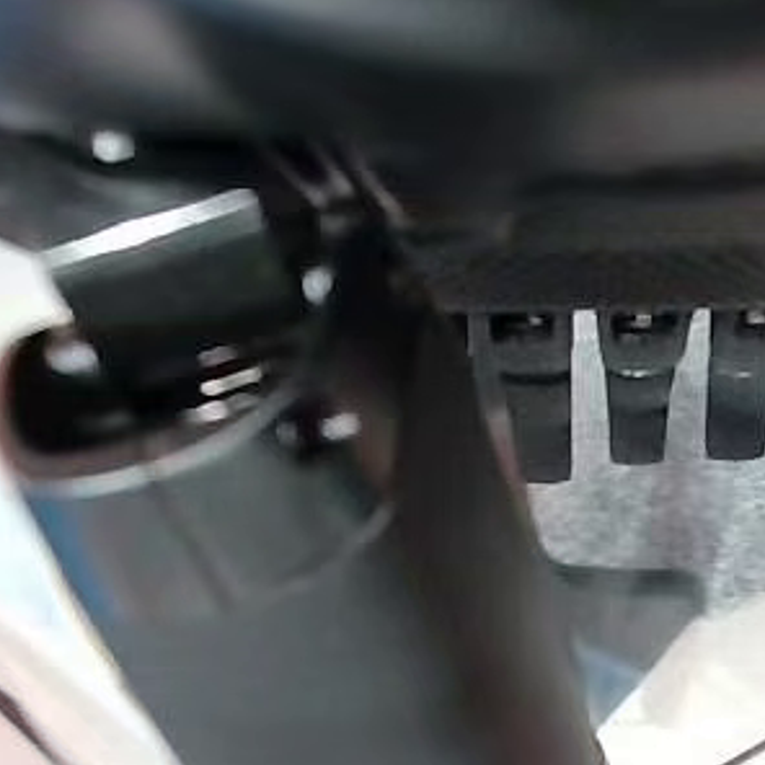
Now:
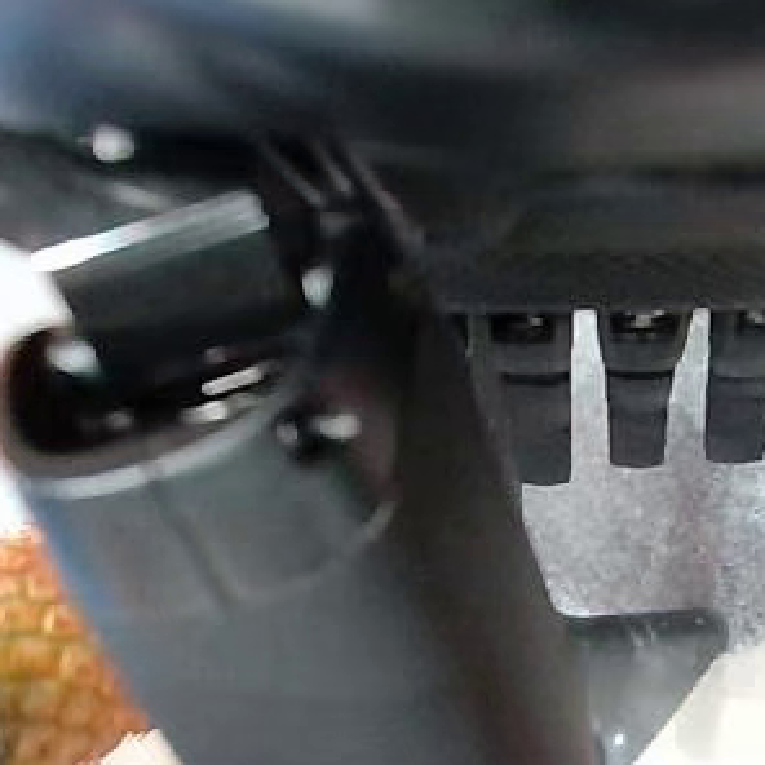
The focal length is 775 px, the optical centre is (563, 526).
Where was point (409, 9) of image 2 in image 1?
on the gripper
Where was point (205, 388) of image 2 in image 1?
on the gripper
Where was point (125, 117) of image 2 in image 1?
on the gripper
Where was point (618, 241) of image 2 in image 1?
on the gripper
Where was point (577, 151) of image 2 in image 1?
on the gripper
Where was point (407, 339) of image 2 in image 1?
on the gripper
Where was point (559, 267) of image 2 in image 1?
on the gripper
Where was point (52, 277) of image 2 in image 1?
on the gripper
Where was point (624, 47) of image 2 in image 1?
on the gripper
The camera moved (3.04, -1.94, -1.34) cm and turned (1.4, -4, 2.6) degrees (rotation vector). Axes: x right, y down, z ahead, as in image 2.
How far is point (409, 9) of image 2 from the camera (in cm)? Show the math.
Same point in image 1: it moves with the camera, so can't triangulate
Depth by eye ≈ 4.0 cm
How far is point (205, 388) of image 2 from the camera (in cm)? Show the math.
Same point in image 1: it moves with the camera, so can't triangulate
Depth by eye ≈ 5.0 cm
